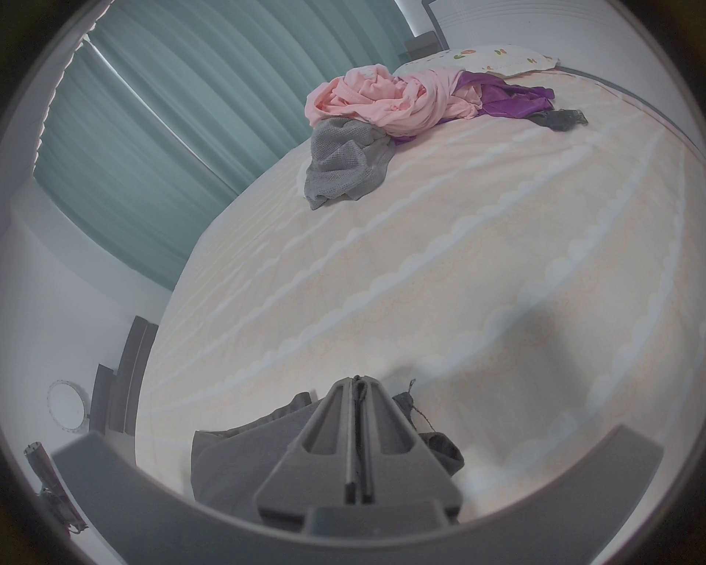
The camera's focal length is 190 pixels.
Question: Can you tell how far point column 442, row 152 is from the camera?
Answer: The estimated depth of point column 442, row 152 from the camera is 8 in.

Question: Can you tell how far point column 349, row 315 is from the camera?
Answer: The estimated depth of point column 349, row 315 from the camera is 6 in.

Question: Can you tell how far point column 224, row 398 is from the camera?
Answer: The estimated depth of point column 224, row 398 from the camera is 7 in.

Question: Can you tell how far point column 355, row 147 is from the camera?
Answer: The estimated depth of point column 355, row 147 from the camera is 9 in.

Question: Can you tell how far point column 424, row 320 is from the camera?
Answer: The estimated depth of point column 424, row 320 from the camera is 5 in.

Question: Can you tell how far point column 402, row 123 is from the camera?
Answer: The estimated depth of point column 402, row 123 from the camera is 9 in.

